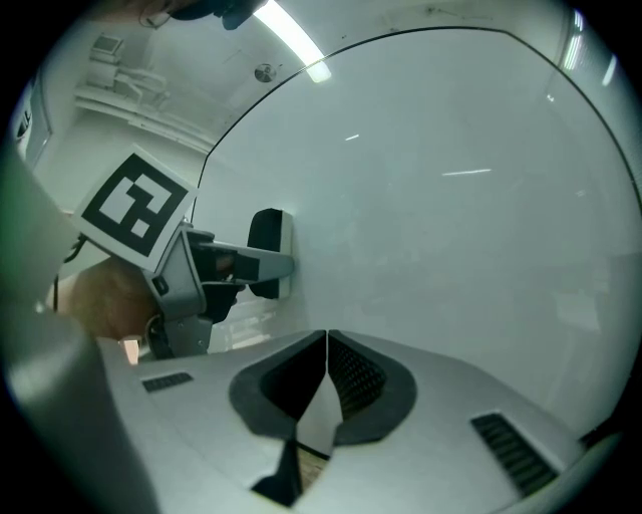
Point to an eraser, then give the depth in cm.

(266, 236), 18.1 centimetres

Between the spot at (355, 214) and the spot at (278, 135), what's closest to the camera?

I'd say the spot at (355, 214).

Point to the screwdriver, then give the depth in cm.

I can't spot any screwdriver.

